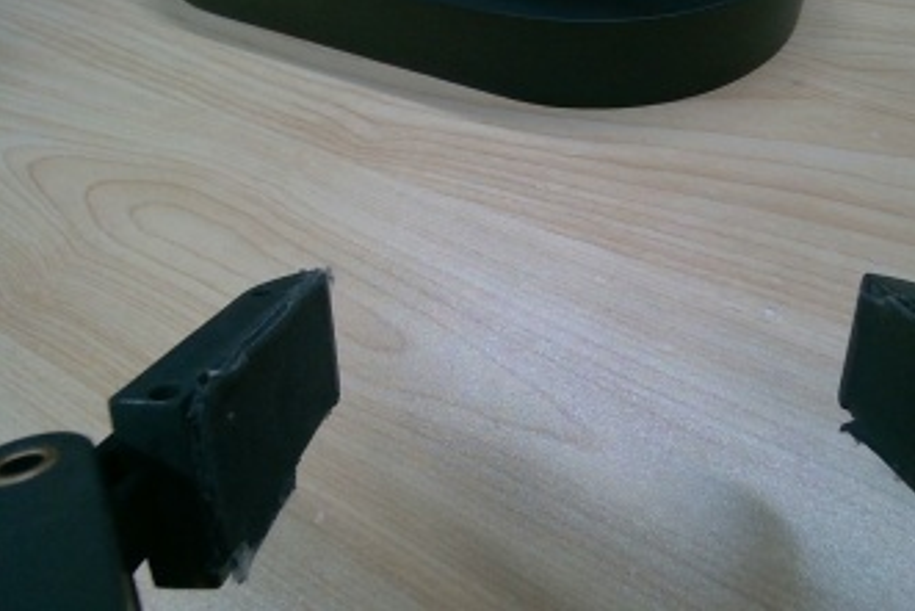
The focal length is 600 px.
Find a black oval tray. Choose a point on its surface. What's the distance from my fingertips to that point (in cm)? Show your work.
Where the fingertips would meet: pixel (585, 314), depth ~ 11.2 cm
Black oval tray: pixel (562, 26), depth ~ 17.3 cm
Ahead = object depth - fingertip depth = 17.3 - 11.2 = 6.1 cm
Right of the fingertips ~ -0.2 cm
Down from the fingertips ~ -7.9 cm
Total distance = sqrt(ahead**2 + right**2 + down**2) = sqrt(6.1**2 + (-0.2)**2 + (-7.9)**2) = 10.0 cm
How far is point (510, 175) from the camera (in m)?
0.18
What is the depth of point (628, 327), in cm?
14.1
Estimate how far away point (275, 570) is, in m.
0.11
